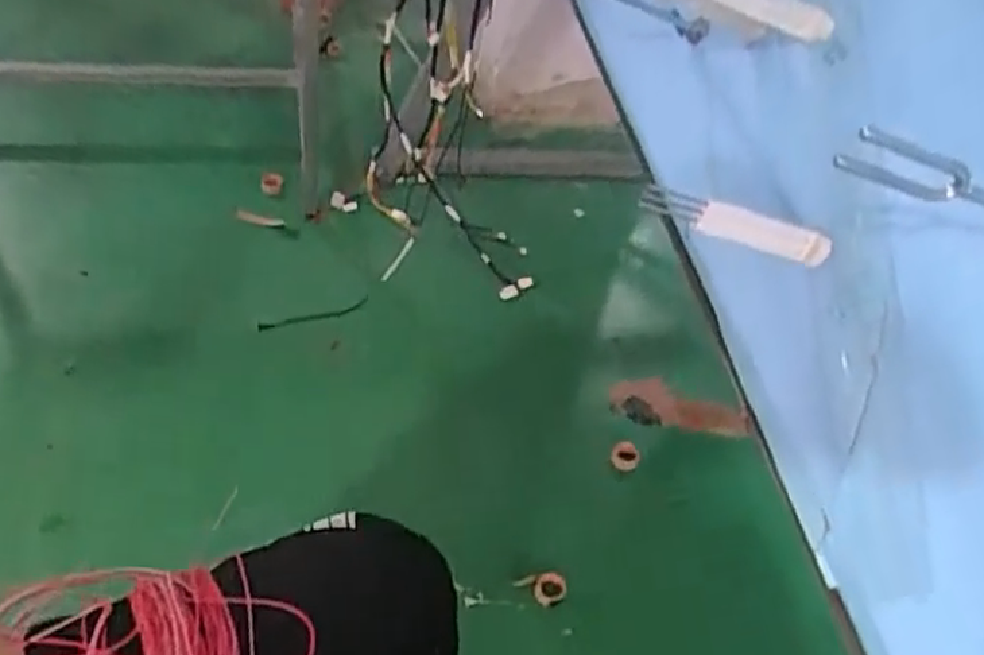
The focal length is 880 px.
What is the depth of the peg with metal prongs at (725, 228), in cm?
55.7
